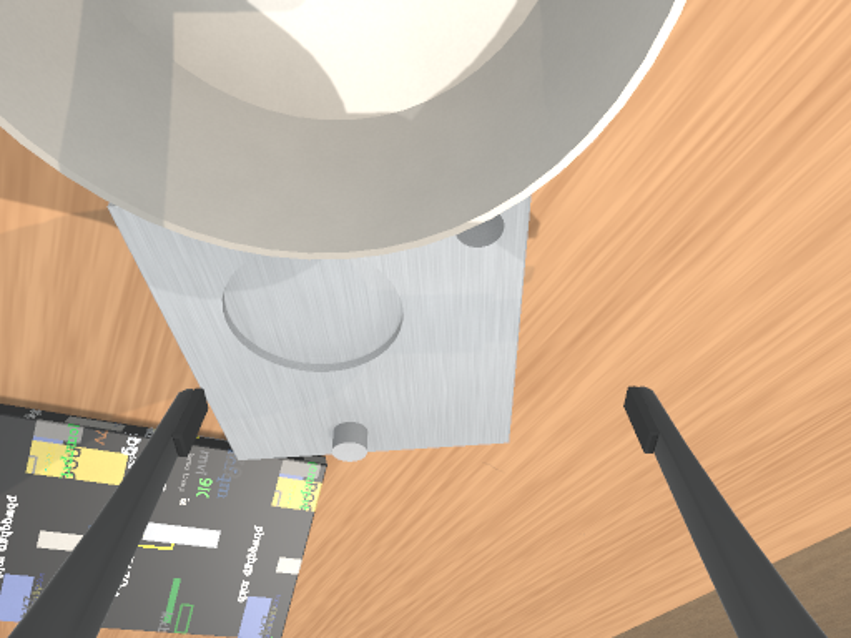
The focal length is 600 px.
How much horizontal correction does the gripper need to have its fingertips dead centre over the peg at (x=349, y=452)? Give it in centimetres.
7.5 cm
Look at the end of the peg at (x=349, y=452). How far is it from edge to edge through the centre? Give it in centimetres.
1.2 cm
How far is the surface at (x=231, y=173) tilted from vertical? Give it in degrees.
6 degrees
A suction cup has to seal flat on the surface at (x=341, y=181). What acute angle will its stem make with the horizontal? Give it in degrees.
6 degrees
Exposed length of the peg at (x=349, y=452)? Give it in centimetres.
0.8 cm
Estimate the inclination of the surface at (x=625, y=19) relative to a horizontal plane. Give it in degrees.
87 degrees
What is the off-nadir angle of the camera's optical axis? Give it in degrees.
46 degrees
